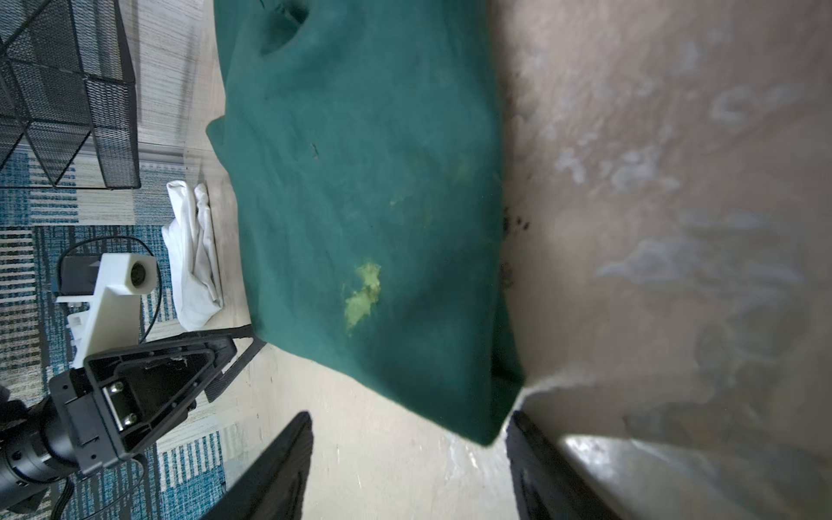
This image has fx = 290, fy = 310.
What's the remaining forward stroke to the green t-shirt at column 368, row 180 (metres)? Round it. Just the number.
0.04
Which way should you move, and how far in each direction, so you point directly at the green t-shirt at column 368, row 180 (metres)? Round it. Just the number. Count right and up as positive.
-0.01, +0.06
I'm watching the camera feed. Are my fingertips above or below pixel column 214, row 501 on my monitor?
above
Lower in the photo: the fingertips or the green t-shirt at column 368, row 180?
the fingertips
